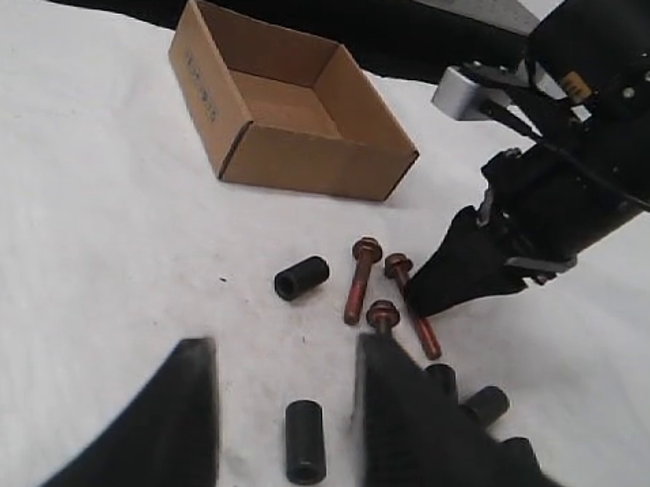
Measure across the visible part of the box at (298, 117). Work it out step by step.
True size ≈ 18.7 cm
Edge pixels: (177, 80), (417, 154)
Size in pixels = √((417 - 177)² + (154 - 80)²) = 251 px
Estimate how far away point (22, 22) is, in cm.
47.3
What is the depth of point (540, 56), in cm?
31.9
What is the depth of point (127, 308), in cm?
32.8
